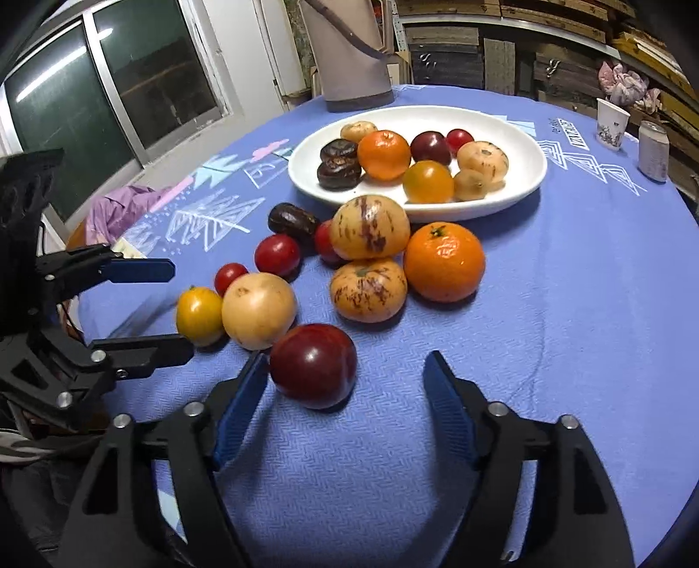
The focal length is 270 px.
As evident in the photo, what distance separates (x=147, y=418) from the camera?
0.423 ft

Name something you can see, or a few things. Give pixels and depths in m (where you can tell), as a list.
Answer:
- purple cloth [123,206]: 0.651 m
- yellow tomato [199,313]: 0.143 m
- pale yellow fruit [258,309]: 0.133 m
- dark red plum [313,365]: 0.106 m
- orange [444,263]: 0.125 m
- white plate [520,188]

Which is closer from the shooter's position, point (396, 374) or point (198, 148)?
point (396, 374)

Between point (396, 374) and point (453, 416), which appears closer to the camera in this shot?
point (453, 416)

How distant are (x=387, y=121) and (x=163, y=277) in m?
0.322

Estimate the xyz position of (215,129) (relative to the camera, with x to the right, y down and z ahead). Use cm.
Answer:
(-68.5, -83.2, 111.6)

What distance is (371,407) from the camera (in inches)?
4.68

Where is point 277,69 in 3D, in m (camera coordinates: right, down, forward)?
(-0.405, -1.300, 1.170)

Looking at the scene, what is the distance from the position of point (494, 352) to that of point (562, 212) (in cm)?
16.1

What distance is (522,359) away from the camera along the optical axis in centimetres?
11.4

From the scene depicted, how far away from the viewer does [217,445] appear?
0.061 m

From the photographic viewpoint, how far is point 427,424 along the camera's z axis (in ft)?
0.352

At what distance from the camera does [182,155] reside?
3.402 ft

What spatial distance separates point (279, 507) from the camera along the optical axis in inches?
3.56

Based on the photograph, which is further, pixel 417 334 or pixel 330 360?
pixel 417 334

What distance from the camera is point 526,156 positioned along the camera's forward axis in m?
0.197

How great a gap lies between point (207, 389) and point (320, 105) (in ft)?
2.243

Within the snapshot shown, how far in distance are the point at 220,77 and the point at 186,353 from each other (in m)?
1.604
